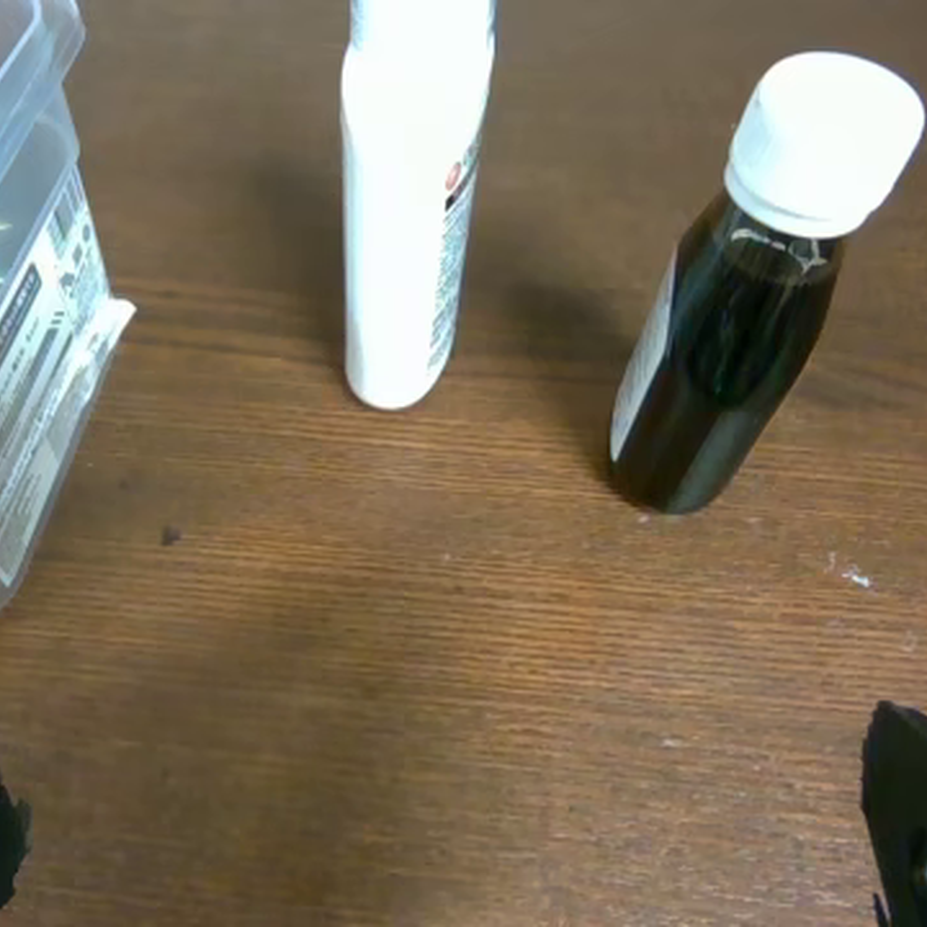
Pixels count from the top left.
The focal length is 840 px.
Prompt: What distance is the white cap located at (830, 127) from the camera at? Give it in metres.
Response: 0.149 metres, roughly.

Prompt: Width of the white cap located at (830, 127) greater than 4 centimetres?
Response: no

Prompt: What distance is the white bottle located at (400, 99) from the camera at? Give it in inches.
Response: I'd estimate 6.7 inches.

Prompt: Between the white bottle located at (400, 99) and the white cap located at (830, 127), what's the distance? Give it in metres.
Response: Best guess: 0.081 metres.

